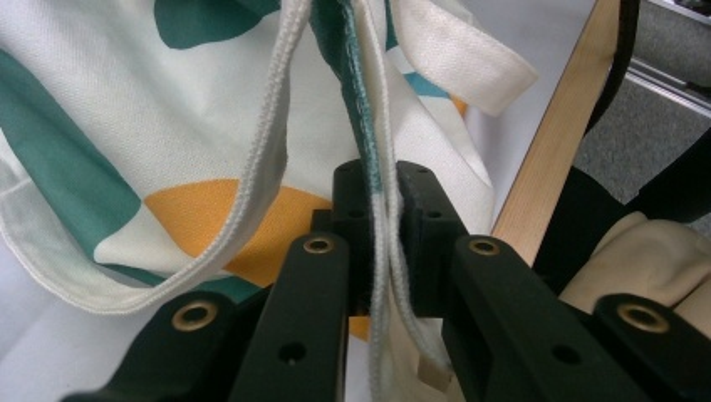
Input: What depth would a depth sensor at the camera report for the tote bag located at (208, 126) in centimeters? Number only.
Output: 17.3
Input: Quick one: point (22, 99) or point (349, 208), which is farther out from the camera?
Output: point (22, 99)
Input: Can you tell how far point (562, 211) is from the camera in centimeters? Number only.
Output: 32.4
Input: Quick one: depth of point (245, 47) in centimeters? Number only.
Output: 19.1
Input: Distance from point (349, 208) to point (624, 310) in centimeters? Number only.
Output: 5.7
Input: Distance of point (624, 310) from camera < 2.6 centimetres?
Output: no
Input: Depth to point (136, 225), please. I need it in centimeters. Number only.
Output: 15.3
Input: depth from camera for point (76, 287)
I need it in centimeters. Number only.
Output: 15.1
